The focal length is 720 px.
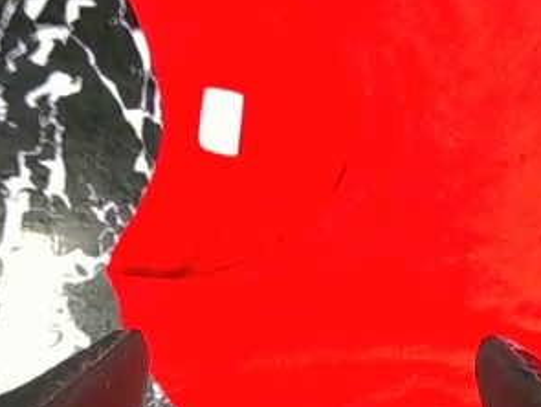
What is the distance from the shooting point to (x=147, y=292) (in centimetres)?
30.7

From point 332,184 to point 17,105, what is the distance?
0.459 feet

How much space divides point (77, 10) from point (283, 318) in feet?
0.525

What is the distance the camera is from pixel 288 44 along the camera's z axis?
328 mm

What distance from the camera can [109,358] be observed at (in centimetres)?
12.7

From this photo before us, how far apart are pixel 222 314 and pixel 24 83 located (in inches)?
5.09

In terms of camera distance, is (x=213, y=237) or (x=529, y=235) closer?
(x=213, y=237)

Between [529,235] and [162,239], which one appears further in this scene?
[529,235]

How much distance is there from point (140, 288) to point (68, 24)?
117 millimetres

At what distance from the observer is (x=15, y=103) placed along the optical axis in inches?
12.36

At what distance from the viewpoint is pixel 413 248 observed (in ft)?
1.088

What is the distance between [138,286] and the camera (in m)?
0.307

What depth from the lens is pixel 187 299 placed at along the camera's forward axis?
31.0 centimetres

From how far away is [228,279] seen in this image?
0.316 meters

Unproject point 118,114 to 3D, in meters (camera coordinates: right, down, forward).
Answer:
(-0.066, -0.038, 0.319)

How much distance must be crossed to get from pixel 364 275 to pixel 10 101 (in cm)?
17.1

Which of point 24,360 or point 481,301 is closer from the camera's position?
point 24,360

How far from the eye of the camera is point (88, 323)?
31.4 cm

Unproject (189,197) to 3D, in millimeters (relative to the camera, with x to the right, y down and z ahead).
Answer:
(-35, -2, 319)

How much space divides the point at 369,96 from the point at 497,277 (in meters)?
0.106

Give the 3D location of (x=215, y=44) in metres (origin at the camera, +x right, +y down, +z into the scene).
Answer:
(-0.024, -0.069, 0.323)
